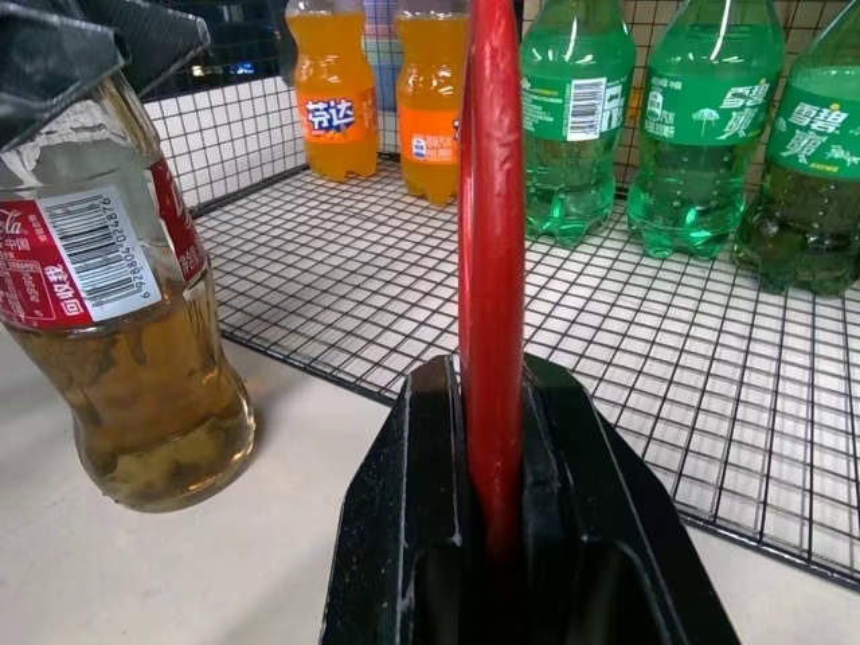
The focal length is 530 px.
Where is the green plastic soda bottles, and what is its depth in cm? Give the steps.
Position in the image: (699, 122)
Edges: (640, 117), (761, 136)
Apparent size = √((761 - 640)² + (136 - 117)²) = 122 px
True size ≈ 5.9 cm
Depth = focal length · true size / apparent size = 530 · 5.9 / 122 = 25.6 cm
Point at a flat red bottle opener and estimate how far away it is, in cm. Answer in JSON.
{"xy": [492, 268], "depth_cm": 5.6}
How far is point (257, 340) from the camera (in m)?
0.25
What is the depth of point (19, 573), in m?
0.16
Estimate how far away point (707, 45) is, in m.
0.25
